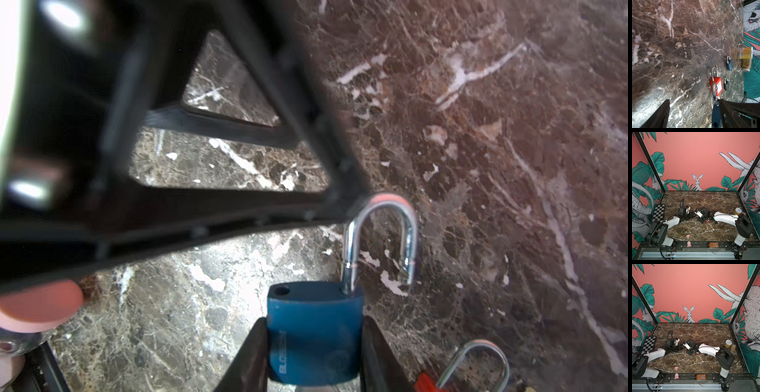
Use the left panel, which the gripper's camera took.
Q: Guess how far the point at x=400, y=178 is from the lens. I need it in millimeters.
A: 155 mm.
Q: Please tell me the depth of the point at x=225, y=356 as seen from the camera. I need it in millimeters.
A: 159 mm.
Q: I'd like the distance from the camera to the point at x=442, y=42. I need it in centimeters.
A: 15.9 cm.
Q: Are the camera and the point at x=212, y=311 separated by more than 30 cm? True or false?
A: False.
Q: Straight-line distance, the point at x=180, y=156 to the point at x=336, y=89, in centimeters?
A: 13.1 cm.
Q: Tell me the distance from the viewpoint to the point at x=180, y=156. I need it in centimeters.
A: 17.4 cm.
